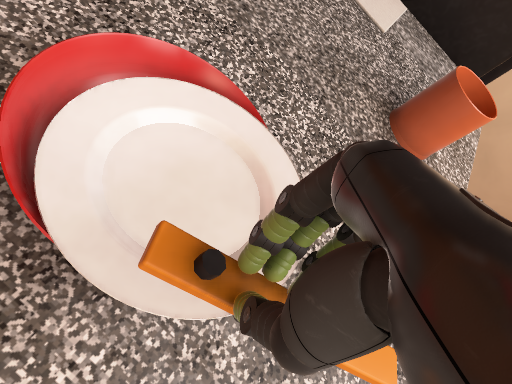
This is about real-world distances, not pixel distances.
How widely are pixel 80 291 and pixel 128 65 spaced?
24.2cm

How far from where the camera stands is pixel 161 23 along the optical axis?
507 millimetres

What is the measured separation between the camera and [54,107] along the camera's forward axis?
0.355 metres

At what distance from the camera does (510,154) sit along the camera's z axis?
181.6 centimetres

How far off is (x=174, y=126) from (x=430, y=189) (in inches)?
12.95

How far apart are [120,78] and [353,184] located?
0.361m

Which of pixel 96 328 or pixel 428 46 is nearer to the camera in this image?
pixel 96 328

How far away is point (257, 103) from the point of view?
54.5cm

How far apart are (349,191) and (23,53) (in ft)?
1.332

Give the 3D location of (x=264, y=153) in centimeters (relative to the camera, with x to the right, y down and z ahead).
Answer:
(1.0, -4.4, 41.9)

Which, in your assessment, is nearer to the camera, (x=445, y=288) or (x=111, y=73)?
(x=445, y=288)

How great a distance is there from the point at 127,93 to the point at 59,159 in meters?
0.105

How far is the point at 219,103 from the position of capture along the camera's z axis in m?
0.426

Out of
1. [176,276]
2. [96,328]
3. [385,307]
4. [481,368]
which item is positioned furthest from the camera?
[96,328]

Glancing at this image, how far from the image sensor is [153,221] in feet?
1.071

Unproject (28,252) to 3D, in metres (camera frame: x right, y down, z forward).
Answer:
(-0.194, 0.052, 0.315)

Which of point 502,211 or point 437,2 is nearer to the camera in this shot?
point 437,2

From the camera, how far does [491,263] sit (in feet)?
0.235

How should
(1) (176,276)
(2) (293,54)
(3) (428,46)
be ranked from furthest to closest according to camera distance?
1. (3) (428,46)
2. (2) (293,54)
3. (1) (176,276)

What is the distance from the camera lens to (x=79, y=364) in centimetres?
30.2

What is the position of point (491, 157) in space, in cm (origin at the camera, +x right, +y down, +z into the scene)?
(119.4, -17.5, 187.1)

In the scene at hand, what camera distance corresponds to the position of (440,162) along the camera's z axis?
0.770m

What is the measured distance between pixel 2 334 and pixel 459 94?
68.6 centimetres
